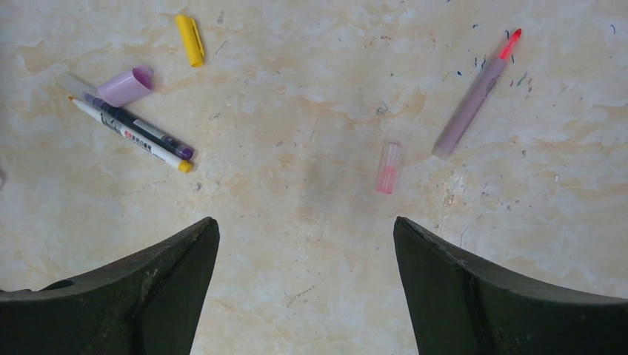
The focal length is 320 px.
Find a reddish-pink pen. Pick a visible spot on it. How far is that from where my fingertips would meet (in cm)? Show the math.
Where the fingertips would meet: pixel (305, 223), depth ≈ 14.9 cm
Reddish-pink pen: pixel (478, 92), depth ≈ 23.3 cm
Forward = object depth - fingertip depth = 23.3 - 14.9 = 8.4 cm
Right of the fingertips ≈ 12.4 cm
Down from the fingertips ≈ -8.4 cm
Total distance = √(forward² + right² + down²) = √(8.4² + 12.4² + (-8.4)²) = 17.2 cm
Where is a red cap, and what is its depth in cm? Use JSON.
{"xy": [388, 168], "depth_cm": 25.4}
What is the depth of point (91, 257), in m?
0.31
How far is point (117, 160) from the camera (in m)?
0.30
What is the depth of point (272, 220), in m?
0.28
